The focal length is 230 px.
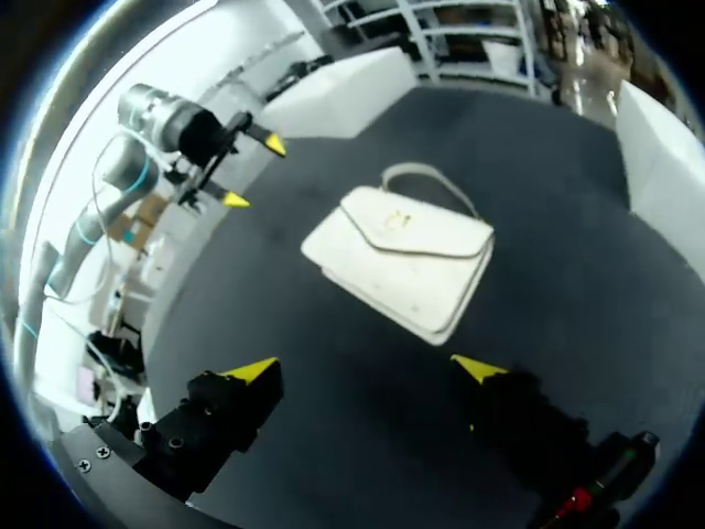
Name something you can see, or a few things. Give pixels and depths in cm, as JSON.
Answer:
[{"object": "bag", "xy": [403, 259], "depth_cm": 23.0}]

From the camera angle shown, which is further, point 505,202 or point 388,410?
point 505,202

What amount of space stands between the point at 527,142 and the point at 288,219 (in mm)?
479

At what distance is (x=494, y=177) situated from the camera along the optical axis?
0.953 ft

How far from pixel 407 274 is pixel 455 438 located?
0.18 m

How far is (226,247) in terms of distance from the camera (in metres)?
0.51

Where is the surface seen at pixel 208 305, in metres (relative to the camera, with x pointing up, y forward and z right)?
(-0.072, 0.436, -0.347)

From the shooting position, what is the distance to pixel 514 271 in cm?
22.8

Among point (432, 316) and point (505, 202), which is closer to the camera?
point (432, 316)

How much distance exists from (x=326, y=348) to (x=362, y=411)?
91 millimetres

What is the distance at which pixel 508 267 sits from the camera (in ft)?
0.77

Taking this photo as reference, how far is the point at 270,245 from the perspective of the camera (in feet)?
1.39

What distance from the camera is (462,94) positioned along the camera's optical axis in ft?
1.40

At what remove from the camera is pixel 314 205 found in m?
0.42

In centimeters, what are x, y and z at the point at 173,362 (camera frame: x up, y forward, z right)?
(-22.9, 42.3, -49.3)

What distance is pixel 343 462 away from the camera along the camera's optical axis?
205mm

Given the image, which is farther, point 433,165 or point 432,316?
point 433,165

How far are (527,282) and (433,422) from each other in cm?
18.2
